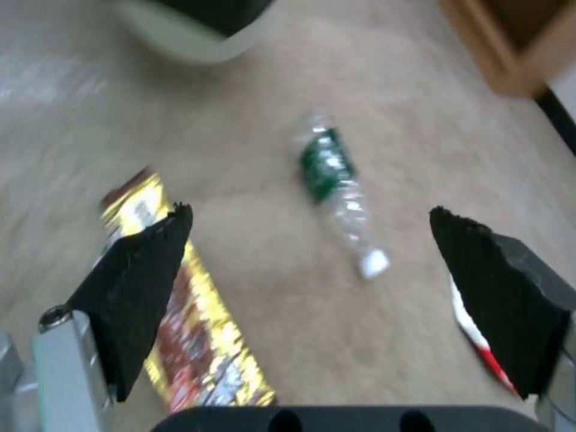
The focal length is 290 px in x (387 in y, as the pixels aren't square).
Find the distance between point (483, 87) and the camera.
0.875m
Which sits closer to the camera, point (106, 32) or point (552, 227), in this frame?
point (106, 32)
Need to know if point (391, 149) is further from the camera than point (383, 237).
yes
what depth is point (320, 351) at
0.324m
Where along the depth axis is point (540, 302), counting from the camera?
0.074m
